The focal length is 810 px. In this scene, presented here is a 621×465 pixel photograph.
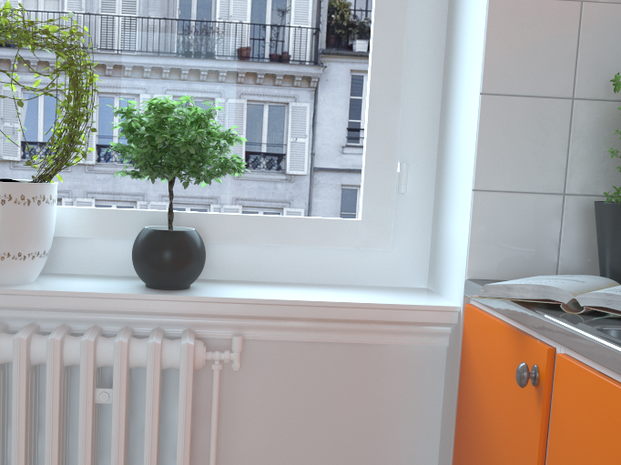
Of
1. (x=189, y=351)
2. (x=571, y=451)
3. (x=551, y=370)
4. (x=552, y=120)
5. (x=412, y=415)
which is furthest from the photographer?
(x=412, y=415)

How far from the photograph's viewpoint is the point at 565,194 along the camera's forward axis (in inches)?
64.8

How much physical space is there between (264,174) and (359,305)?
0.39 meters

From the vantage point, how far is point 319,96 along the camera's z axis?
5.98 feet

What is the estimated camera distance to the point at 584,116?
5.37 ft

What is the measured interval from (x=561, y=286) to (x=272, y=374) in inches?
25.5

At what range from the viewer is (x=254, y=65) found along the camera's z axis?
1801mm

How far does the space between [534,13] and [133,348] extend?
101cm

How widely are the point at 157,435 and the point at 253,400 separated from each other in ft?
0.76

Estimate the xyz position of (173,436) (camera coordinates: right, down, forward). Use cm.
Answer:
(-29, 43, 168)

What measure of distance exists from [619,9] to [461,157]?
1.33 ft

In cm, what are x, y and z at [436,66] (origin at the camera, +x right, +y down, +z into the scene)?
(28, -37, 186)

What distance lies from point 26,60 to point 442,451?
1234 millimetres

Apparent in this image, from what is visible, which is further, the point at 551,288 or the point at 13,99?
the point at 13,99

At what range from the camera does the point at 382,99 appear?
1.83m

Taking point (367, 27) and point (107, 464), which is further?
point (367, 27)

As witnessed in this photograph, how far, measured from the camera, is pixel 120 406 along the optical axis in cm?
152

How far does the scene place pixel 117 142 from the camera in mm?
1777

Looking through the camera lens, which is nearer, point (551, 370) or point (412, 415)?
point (551, 370)

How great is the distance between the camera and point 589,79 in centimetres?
163

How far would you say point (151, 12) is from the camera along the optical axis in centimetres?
176

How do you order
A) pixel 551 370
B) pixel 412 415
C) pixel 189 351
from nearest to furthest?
pixel 551 370 < pixel 189 351 < pixel 412 415

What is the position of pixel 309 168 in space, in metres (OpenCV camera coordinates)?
(0.00, -0.14, 1.83)
